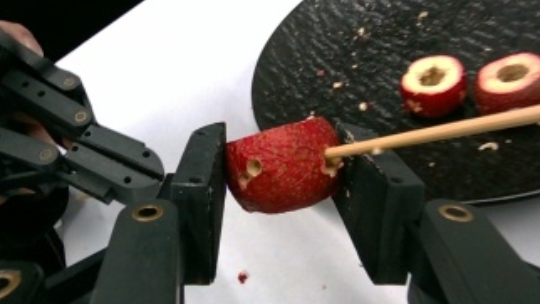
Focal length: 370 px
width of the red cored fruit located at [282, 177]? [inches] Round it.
1 in.
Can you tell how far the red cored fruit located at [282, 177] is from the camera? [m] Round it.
0.09 m.
